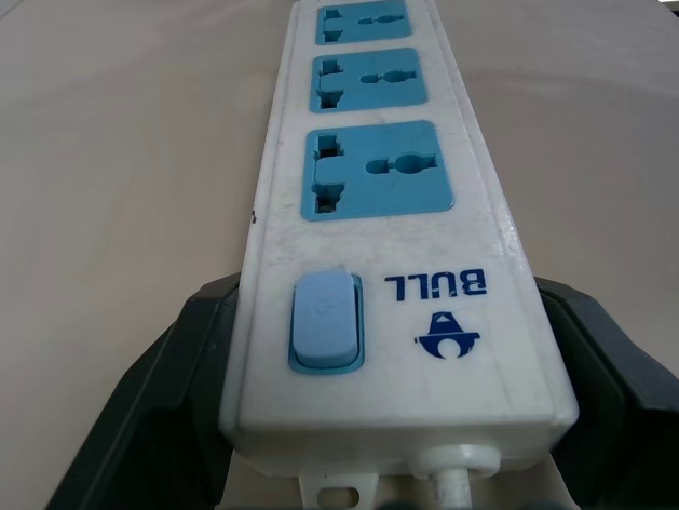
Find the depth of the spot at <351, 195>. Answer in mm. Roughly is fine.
94

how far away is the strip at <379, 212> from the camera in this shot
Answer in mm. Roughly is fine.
90

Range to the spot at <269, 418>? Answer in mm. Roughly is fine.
66

